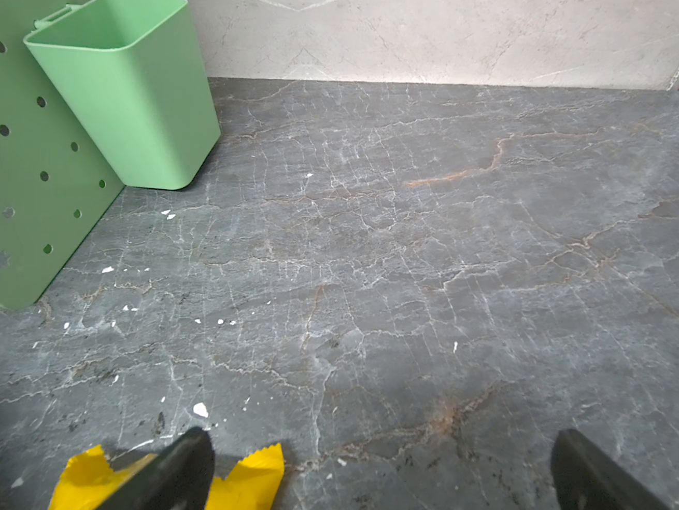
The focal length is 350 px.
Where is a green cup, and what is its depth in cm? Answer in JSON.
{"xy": [129, 89], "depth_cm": 21.0}
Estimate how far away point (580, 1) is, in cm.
36.5
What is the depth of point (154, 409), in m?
0.173
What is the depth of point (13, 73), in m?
0.199
